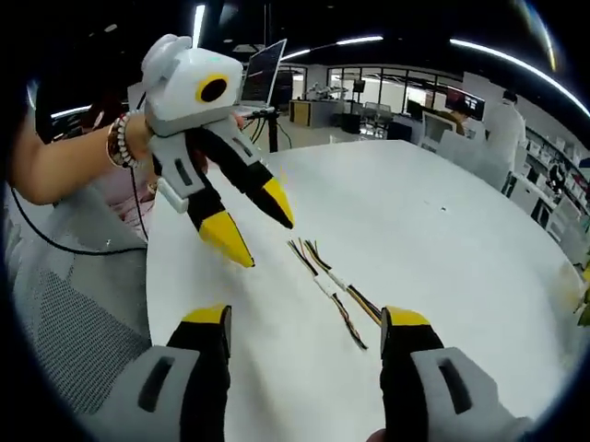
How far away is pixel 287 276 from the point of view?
24.2 centimetres

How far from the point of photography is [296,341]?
0.576 feet

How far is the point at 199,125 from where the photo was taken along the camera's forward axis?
138 mm

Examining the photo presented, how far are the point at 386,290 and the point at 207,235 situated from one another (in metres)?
0.214

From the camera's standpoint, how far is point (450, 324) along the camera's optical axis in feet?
0.561

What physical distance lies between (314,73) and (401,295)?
7020 millimetres

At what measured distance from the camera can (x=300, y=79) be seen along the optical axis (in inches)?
199.87

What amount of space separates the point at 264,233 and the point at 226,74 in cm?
23.8

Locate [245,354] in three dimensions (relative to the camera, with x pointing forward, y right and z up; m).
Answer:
(0.160, -0.057, -0.131)

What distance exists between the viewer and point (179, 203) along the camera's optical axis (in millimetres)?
119

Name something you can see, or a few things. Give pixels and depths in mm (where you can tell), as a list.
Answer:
- laptop (263,74): 516 mm
- cables (332,285)
- chair (74,304)

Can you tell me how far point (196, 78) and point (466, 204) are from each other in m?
0.639

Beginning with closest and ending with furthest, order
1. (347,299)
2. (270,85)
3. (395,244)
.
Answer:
(347,299) → (395,244) → (270,85)

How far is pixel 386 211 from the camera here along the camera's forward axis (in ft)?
1.192

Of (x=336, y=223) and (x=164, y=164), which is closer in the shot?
(x=164, y=164)

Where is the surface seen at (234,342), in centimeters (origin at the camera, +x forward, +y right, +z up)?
(16.9, -7.1, -12.4)

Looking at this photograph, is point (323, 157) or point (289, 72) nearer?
point (323, 157)

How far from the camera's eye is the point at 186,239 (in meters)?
0.287
